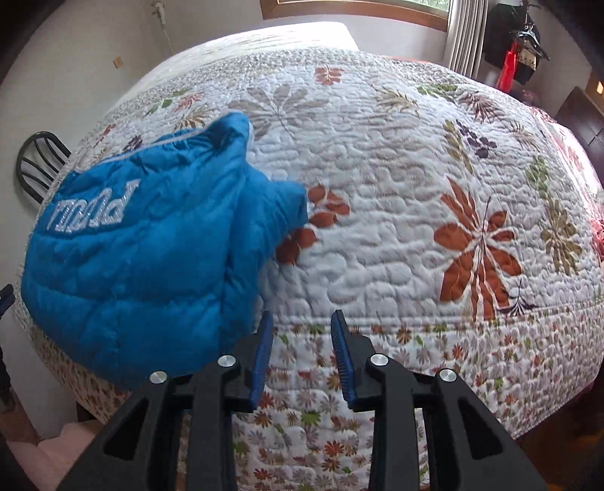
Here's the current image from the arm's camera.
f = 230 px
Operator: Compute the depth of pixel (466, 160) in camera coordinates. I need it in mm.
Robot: It's about 238 mm away.
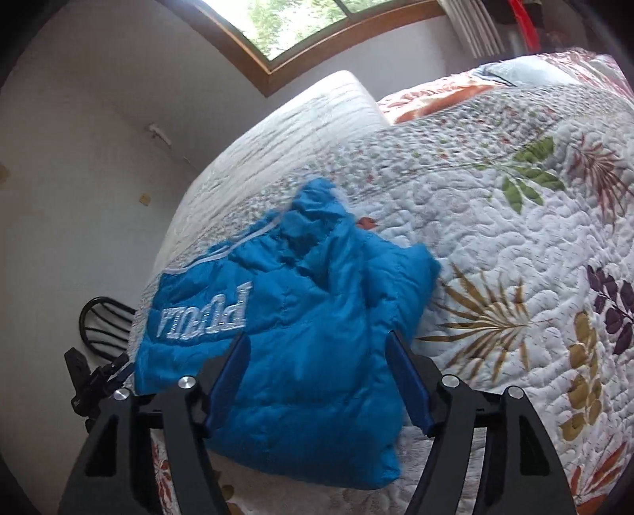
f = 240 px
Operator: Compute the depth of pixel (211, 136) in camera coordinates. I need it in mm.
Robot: It's about 1542 mm away.
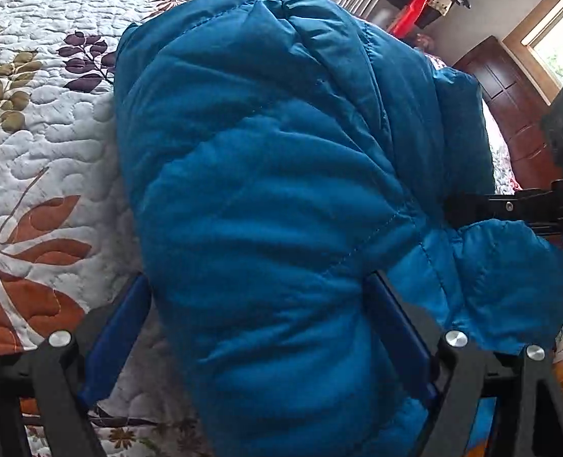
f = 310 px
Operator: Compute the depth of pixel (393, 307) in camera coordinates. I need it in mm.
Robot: It's about 96 mm away.
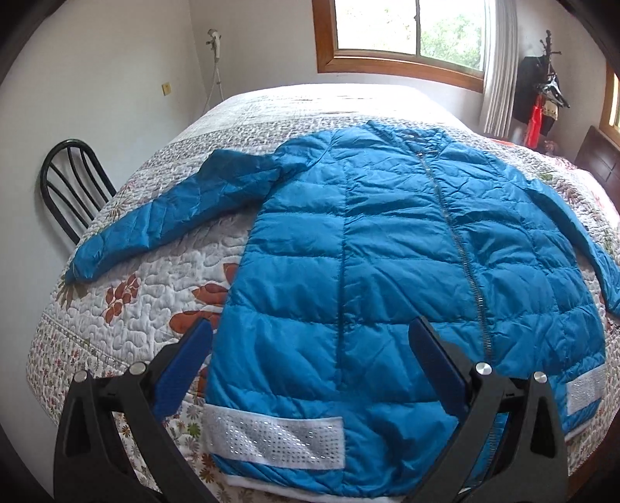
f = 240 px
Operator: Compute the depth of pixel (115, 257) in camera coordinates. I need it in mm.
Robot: It's about 278 mm away.
